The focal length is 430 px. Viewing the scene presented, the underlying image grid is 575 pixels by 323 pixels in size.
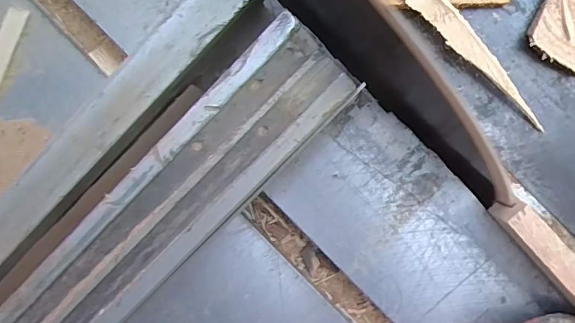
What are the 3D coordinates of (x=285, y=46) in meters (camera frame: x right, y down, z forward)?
(-0.001, -0.051, 0.190)

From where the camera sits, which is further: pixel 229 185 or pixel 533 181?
pixel 533 181

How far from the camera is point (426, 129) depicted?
0.823 ft

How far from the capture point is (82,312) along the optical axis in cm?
21.3

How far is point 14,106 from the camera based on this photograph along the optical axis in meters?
0.266

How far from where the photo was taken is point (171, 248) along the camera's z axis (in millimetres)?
210

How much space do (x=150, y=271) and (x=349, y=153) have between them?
0.127 meters

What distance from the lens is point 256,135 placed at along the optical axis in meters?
0.203

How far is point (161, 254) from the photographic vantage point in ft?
0.694

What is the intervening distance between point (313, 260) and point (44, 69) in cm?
20.9

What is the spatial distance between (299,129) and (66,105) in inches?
6.27

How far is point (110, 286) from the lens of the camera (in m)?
0.211

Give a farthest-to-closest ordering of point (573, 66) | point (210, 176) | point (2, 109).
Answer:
point (2, 109) → point (573, 66) → point (210, 176)

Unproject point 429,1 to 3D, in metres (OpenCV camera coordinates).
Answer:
(0.078, -0.088, 0.237)

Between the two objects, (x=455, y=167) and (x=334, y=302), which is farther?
(x=334, y=302)

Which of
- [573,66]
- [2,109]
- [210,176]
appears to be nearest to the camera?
[210,176]

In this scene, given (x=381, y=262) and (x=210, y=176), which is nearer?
(x=210, y=176)

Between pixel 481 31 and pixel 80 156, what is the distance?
0.226 m

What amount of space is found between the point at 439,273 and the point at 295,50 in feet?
0.515

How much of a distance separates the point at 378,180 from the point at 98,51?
0.194 m

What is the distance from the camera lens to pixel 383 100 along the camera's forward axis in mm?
252

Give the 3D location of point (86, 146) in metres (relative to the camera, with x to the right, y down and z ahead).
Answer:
(-0.092, -0.007, 0.195)

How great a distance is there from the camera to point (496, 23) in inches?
9.76
